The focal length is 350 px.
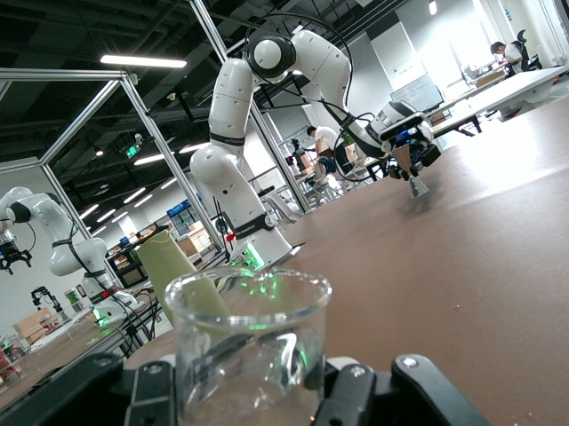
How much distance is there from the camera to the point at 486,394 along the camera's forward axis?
0.880 ft

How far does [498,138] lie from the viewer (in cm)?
108.9

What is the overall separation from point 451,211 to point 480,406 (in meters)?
0.489

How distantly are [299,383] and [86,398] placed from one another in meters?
0.060

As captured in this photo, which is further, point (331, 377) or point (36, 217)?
point (36, 217)

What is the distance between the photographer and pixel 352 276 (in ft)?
2.082

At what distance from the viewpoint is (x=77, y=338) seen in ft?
5.333

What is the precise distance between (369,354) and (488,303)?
0.141 m

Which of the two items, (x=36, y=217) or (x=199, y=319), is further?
(x=36, y=217)

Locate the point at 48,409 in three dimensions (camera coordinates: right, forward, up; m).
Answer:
(-0.059, 0.085, -0.049)

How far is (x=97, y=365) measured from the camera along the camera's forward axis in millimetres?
103

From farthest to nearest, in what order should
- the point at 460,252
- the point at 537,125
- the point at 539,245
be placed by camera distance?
the point at 537,125
the point at 460,252
the point at 539,245

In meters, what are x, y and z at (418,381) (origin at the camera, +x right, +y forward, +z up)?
(0.038, 0.098, -0.048)

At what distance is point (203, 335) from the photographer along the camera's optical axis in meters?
0.114

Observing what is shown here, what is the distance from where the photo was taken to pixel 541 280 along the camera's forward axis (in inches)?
14.13

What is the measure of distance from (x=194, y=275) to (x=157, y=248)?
322 mm

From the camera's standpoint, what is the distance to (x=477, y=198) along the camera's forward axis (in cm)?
68.0
